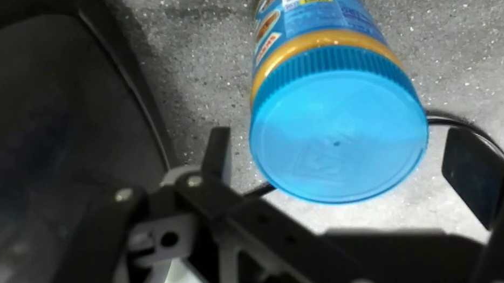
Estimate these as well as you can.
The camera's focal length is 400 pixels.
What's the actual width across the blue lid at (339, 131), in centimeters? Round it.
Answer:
7
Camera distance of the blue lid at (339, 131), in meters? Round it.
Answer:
0.16
